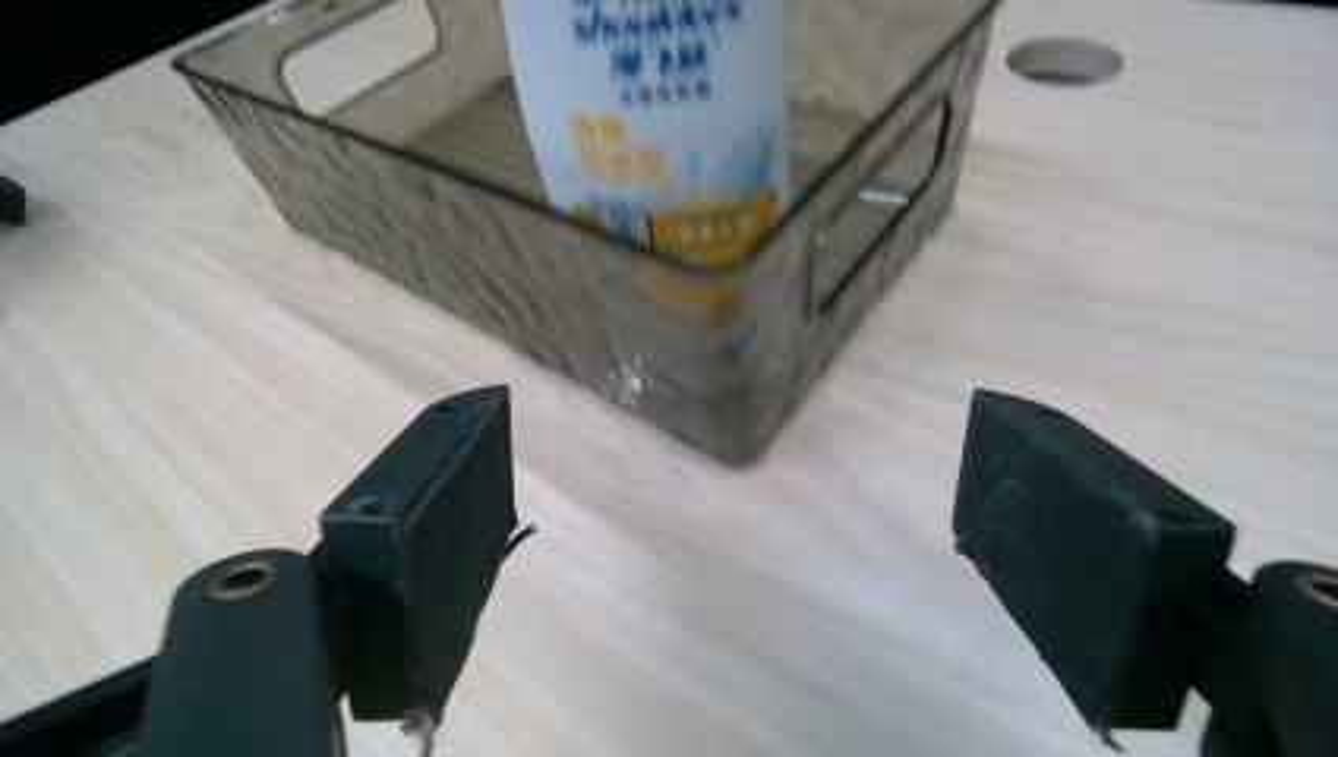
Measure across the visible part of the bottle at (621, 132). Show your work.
True span ≈ 5.9 cm
Opposite edges: (528, 132), (787, 132)
Span in pixels = 787 - 528 = 259 px
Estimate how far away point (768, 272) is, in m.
0.151
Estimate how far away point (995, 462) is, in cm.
8.8
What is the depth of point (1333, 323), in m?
0.203
